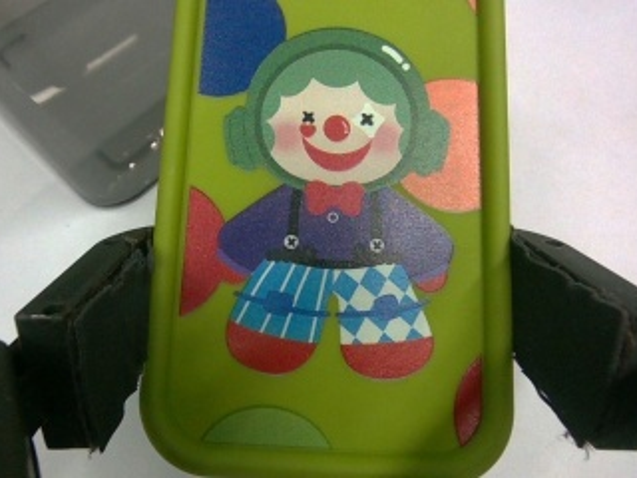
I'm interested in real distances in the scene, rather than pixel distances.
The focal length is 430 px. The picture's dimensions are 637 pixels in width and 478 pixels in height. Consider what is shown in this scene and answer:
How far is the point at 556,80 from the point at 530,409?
0.150 meters

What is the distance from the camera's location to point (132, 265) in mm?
75

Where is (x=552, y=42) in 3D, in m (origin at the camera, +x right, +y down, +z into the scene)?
(0.115, -0.097, 0.221)

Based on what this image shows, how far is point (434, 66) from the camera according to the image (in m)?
0.090

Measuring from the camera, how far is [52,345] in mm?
58

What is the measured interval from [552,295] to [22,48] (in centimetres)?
28.8

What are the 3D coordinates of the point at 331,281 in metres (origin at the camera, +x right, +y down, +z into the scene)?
(0.002, 0.008, 0.084)

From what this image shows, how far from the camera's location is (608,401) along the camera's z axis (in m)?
0.063

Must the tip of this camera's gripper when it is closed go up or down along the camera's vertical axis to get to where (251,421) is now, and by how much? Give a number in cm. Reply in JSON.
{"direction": "down", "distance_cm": 2.6}

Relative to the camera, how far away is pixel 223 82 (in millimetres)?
87

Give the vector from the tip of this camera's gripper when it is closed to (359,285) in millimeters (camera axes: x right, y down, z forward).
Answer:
(7, 1, -30)

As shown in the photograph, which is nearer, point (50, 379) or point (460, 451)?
point (50, 379)

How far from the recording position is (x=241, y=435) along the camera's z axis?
0.079 metres

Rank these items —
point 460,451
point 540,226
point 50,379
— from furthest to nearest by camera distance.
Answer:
point 540,226 → point 460,451 → point 50,379

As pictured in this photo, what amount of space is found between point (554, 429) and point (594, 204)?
0.292 ft

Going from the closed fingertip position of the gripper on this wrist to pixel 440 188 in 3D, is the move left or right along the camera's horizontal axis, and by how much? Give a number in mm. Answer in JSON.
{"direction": "right", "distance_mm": 23}

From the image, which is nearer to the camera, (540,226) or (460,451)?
(460,451)

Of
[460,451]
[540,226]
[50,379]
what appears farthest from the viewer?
[540,226]

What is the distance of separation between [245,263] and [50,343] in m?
0.036

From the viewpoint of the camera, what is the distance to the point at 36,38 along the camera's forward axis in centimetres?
23.7

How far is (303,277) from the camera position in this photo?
0.083 metres

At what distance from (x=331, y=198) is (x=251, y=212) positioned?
1.6 centimetres

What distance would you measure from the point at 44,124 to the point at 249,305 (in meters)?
0.189

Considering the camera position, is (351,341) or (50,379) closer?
(50,379)

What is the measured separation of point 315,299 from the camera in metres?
0.083

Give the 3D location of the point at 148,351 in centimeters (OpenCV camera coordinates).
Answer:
(-3.2, 2.1, 8.0)

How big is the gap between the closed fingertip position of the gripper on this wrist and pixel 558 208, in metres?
0.114
